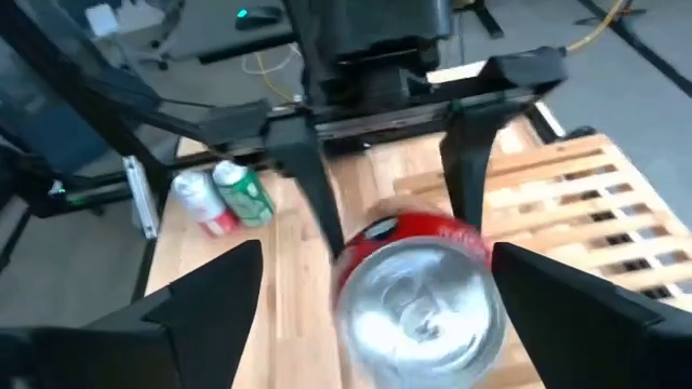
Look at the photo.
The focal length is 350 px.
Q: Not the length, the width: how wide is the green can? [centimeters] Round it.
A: 6 cm
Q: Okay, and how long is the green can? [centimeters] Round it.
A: 13 cm
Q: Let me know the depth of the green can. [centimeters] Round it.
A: 53 cm
